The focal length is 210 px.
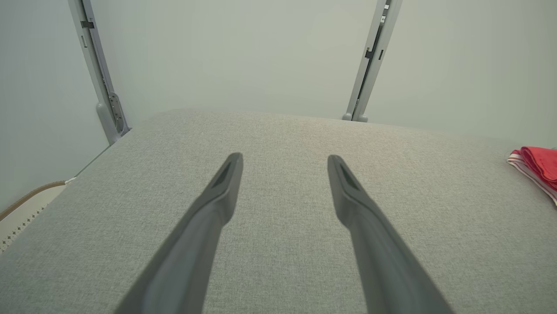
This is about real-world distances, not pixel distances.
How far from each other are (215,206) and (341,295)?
0.661 feet

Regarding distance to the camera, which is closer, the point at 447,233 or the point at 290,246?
the point at 290,246

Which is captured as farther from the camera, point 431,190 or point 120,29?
point 120,29

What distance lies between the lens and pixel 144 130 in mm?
431

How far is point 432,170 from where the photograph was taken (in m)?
0.38

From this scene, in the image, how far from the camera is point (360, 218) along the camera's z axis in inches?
2.84

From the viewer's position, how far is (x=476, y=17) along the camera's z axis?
70.3 cm

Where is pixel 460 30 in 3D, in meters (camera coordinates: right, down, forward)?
(0.657, -0.429, 0.731)

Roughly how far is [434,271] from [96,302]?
1.145ft

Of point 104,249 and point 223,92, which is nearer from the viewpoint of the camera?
point 104,249

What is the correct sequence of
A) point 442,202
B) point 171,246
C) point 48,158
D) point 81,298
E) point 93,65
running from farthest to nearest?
1. point 93,65
2. point 48,158
3. point 442,202
4. point 81,298
5. point 171,246

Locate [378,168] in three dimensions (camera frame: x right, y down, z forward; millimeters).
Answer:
(173, 33, 364)

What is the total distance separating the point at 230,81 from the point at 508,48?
107.1 cm

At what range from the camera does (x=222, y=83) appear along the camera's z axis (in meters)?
0.86

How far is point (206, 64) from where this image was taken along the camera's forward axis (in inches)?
32.17

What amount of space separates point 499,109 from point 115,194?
133.7 centimetres

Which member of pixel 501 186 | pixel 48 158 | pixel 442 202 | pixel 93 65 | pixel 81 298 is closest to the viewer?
pixel 81 298

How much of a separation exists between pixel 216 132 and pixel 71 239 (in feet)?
0.87

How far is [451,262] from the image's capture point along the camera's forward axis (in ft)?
0.79

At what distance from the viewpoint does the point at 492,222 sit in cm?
29.1

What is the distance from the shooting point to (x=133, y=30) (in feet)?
2.45

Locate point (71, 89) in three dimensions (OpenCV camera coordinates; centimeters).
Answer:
(-63.8, -18.5, 62.0)

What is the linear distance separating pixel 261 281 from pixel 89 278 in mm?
169
